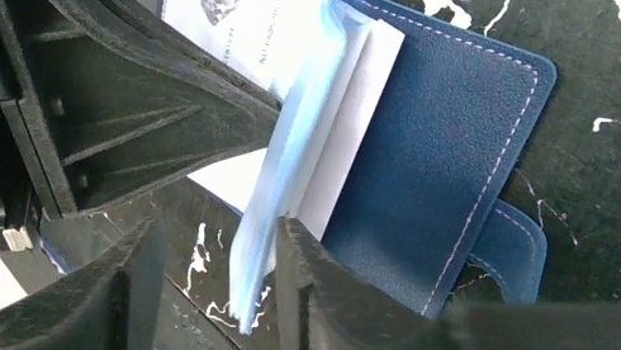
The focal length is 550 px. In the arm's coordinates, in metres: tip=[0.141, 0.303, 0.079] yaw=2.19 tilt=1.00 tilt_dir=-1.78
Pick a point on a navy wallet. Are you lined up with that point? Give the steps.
Navy wallet: at (421, 221)
Going straight down, the gripper lands at: (351, 188)
Error right in the image ≈ 0.026 m
Error up in the image ≈ -0.006 m
Image right, in the arm's axes = (cos(yaw), sin(yaw)) = (cos(2.19), sin(2.19)) = (-0.580, 0.814)
Image up, in the arm's axes = (-sin(yaw), cos(yaw)) = (-0.814, -0.580)
Move = error right * image right + error up * image up = 0.026 * (-0.580, 0.814) + (-0.006) * (-0.814, -0.580) = (-0.010, 0.025) m
Goal = tip + move = (0.141, 0.303) + (-0.010, 0.025) = (0.131, 0.328) m
Length of the move = sqrt((-0.010)^2 + 0.025^2) = 0.027 m
Lined up (within 0.02 m)? 0.027 >= 0.02, so no
